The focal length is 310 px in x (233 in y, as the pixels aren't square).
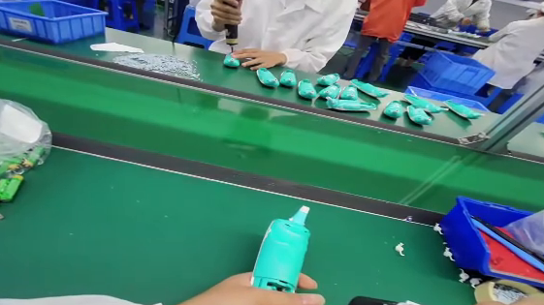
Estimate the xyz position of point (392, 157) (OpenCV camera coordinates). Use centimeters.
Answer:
(31.4, 1.9, 84.2)

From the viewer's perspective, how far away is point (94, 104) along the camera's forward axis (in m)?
0.746

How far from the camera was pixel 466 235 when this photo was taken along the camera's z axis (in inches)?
14.41

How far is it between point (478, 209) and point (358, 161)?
503 mm

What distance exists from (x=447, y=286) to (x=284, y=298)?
0.721ft

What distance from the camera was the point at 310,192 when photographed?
42.3 cm

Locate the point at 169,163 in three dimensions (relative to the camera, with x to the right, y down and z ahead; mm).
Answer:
(-142, 21, 407)

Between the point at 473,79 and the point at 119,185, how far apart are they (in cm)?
338.6

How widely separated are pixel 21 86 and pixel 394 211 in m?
0.842

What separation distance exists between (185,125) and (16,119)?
62.1 cm

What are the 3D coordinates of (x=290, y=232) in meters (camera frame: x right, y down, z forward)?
(0.016, 0.098, 0.278)

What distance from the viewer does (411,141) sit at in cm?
80.1

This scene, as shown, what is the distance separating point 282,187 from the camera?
1.367ft

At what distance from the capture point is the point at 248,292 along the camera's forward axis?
0.708 feet

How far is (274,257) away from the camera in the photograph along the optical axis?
0.259m

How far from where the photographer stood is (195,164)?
1.348ft

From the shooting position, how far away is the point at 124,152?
1.320ft

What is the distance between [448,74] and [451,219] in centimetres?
298.5
